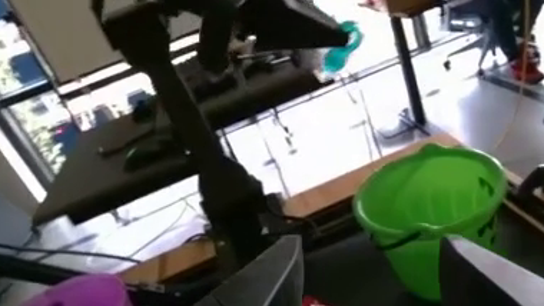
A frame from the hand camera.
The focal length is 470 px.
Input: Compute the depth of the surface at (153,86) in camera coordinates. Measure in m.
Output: Depth: 0.631 meters.
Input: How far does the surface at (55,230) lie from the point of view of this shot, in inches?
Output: 139.3 inches, roughly.
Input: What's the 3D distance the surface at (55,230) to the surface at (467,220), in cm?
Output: Roughly 359.7 centimeters.
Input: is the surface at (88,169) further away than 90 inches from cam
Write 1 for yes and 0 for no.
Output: 0
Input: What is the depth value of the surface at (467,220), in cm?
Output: Its depth is about 42.6 centimeters.
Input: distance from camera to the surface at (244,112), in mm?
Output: The depth is 1052 millimeters.
